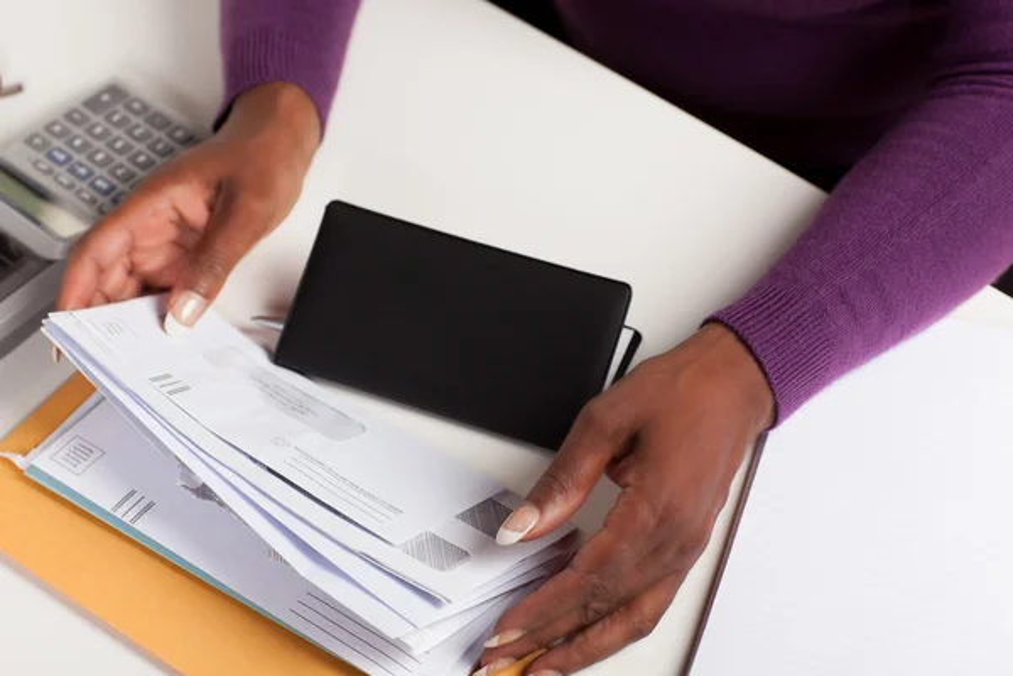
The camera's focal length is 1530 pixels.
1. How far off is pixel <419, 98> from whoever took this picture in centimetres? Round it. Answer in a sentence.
Along the camera's viewing axis, pixel <419, 98> is 85 cm out.
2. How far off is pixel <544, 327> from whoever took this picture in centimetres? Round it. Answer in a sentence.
Along the camera's viewing axis, pixel <544, 327> is 72 cm out.
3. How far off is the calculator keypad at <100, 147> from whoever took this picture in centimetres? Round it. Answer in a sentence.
Along the camera's viewing axis, the calculator keypad at <100, 147> is 79 cm out.
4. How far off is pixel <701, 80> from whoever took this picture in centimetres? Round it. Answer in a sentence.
Along the camera's viewing axis, pixel <701, 80> is 93 cm out.
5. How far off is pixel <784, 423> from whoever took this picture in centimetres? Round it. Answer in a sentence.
Along the camera's viewing axis, pixel <784, 423> is 73 cm out.
